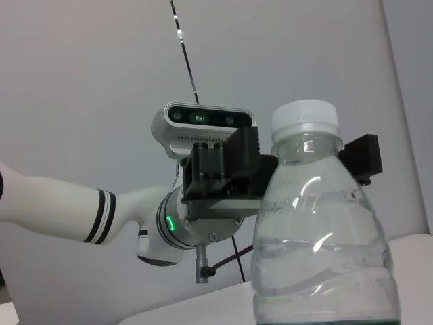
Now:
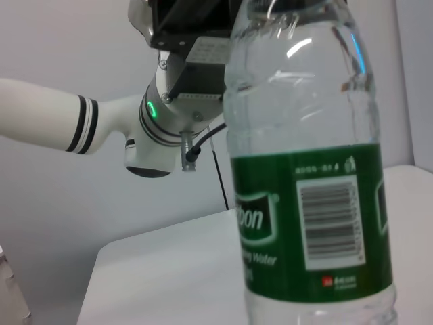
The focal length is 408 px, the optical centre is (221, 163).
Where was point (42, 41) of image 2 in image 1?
[66, 126]
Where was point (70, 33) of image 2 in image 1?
[92, 118]
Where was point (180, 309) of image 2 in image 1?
out of view
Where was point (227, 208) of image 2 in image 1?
[244, 281]
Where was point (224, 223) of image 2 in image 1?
[239, 298]
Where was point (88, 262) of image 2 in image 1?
out of view
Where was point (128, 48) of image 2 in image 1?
[146, 129]
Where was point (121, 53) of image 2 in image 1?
[139, 134]
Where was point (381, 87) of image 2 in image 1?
[388, 158]
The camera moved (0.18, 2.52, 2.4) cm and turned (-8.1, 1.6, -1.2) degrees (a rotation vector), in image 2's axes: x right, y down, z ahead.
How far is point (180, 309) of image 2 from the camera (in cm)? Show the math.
Same point in image 1: out of view, so can't triangulate
Depth ≈ 50.3 cm
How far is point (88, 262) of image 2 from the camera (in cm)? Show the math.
Same point in image 1: out of view, so can't triangulate
Depth ≈ 75.3 cm
